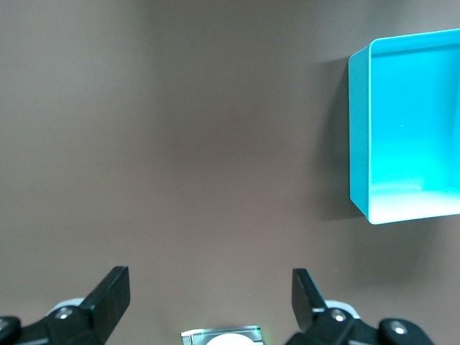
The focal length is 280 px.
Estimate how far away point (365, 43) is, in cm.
53.2
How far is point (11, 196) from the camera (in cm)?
58.4
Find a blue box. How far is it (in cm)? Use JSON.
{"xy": [403, 77], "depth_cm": 55.0}
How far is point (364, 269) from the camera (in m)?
0.657
